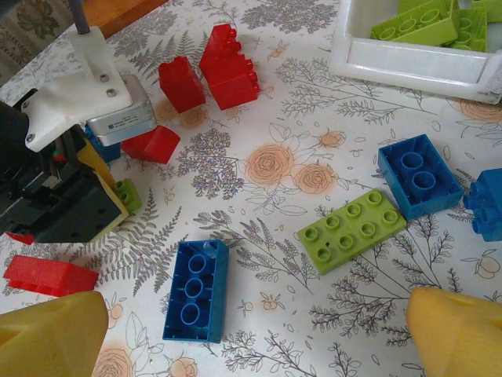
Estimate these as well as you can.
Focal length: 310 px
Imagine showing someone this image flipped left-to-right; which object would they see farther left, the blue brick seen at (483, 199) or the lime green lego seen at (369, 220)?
the blue brick
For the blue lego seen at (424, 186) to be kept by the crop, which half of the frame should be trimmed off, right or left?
left
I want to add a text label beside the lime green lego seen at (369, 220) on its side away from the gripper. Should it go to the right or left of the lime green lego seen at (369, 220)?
right
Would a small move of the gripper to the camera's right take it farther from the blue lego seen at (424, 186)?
no
